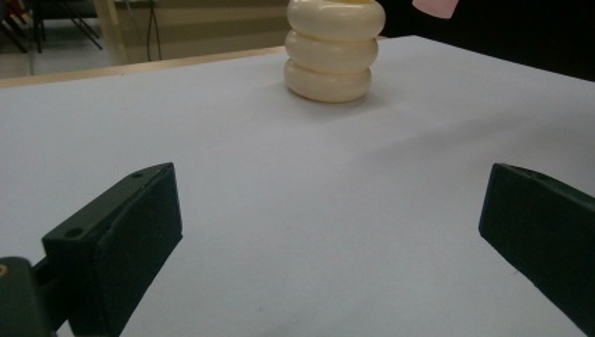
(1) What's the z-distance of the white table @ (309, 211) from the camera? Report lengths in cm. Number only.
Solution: 19.8
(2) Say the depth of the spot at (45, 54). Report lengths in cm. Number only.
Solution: 252.6
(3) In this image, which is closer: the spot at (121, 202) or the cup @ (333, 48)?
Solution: spot at (121, 202)
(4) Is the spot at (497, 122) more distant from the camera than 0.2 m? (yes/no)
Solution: yes
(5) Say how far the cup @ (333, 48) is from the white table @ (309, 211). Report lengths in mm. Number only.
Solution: 180
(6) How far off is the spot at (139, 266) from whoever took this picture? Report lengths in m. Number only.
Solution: 0.071
